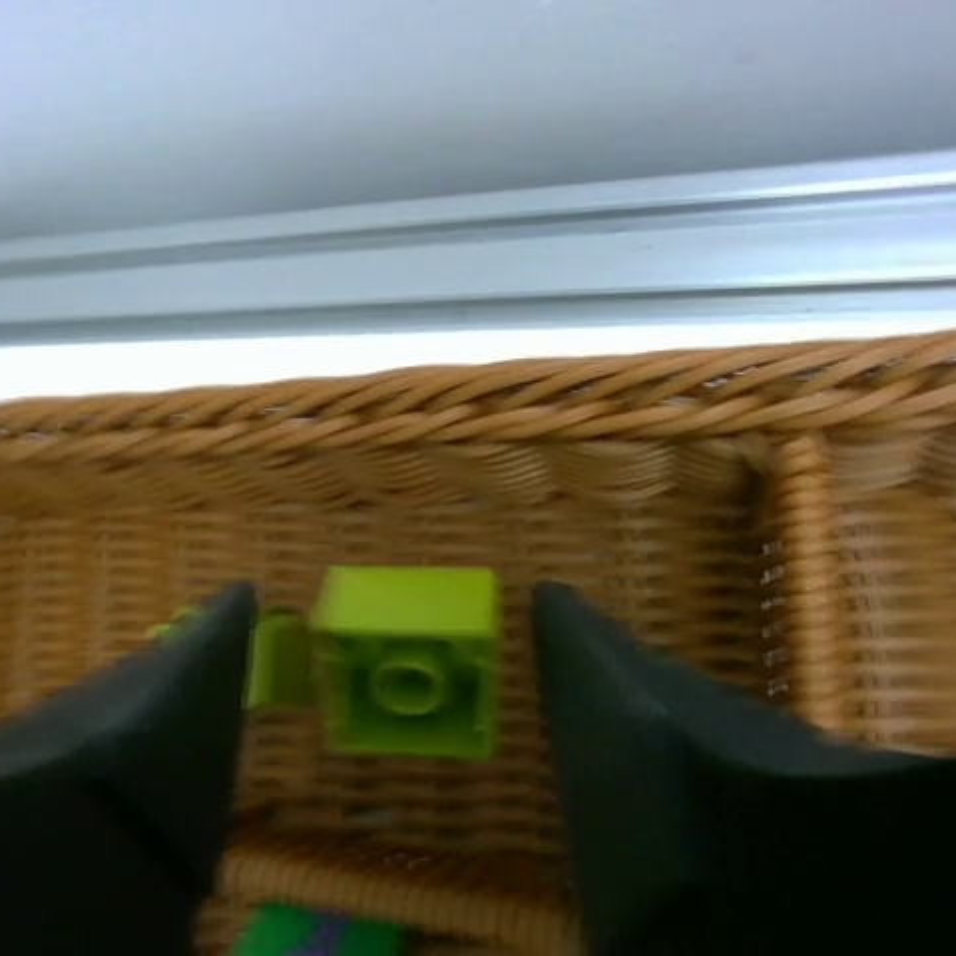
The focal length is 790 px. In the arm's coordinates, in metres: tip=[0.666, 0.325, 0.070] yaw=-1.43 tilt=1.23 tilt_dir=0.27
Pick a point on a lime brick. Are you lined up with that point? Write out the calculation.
Lime brick: at (409, 662)
Going straight down, the gripper lands at: (392, 601)
Gap right in the image ≈ 0.004 m
Gap up in the image ≈ -0.012 m
Image right, in the arm's axes = (cos(yaw), sin(yaw)) = (cos(-1.43), sin(-1.43)) = (0.140, -0.990)
Image up, in the arm's axes = (-sin(yaw), cos(yaw)) = (0.990, 0.140)
Move = gap right * image right + gap up * image up = 0.004 * (0.140, -0.990) + (-0.012) * (0.990, 0.140) = (-0.011, -0.006) m
New position = tip + move = (0.666, 0.325) + (-0.011, -0.006) = (0.655, 0.319) m
Length of the move = sqrt((-0.011)^2 + (-0.006)^2) = 0.013 m
Lined up (within 0.02 m)? 0.013 < 0.02, so yes
